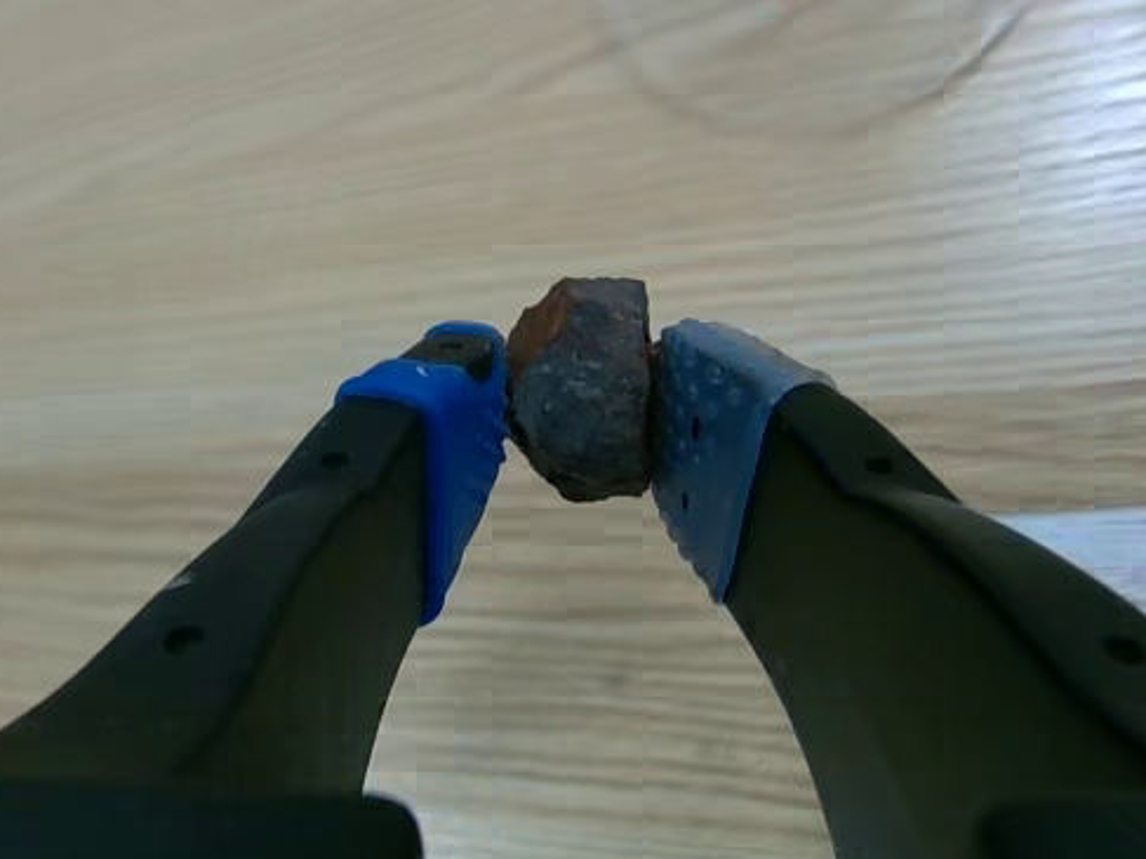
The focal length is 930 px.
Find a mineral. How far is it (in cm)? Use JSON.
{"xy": [580, 384], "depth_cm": 13.1}
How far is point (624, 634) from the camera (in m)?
0.184
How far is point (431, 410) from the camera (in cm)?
11.4
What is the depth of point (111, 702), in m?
0.070
